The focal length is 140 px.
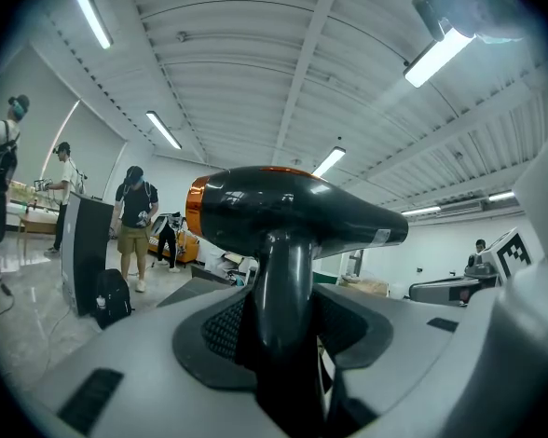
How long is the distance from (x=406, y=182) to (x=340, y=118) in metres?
2.137

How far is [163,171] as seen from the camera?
3.327 m

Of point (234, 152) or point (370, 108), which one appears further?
point (234, 152)

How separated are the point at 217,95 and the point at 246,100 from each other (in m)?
0.433

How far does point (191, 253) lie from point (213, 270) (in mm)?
1059

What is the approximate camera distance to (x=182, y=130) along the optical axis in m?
2.123

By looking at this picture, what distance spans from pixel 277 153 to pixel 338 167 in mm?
1288

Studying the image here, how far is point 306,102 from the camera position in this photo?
1.423 metres

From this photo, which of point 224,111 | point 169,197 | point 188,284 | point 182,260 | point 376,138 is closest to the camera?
point 188,284

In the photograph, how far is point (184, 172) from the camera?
3.457m

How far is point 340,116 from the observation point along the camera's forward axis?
147.0 centimetres

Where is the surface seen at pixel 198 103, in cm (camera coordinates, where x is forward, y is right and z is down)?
(170.3, -120.9, -180.8)

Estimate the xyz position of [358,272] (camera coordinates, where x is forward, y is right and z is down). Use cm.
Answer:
(406.1, 277.9, 178.6)

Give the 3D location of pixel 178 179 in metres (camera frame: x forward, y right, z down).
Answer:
(3.405, -2.633, -1.086)

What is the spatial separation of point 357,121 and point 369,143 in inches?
18.71

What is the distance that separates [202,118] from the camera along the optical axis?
6.740 ft

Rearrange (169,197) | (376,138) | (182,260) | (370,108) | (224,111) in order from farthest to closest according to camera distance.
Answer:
(169,197) → (182,260) → (224,111) → (376,138) → (370,108)

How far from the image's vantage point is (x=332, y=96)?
4.052 feet

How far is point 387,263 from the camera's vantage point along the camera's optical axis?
13.241 feet

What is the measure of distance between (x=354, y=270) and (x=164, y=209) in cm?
608.4

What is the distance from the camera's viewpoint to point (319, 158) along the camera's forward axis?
2.565 meters

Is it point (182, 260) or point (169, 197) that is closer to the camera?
point (182, 260)

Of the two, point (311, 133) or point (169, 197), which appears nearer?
point (311, 133)
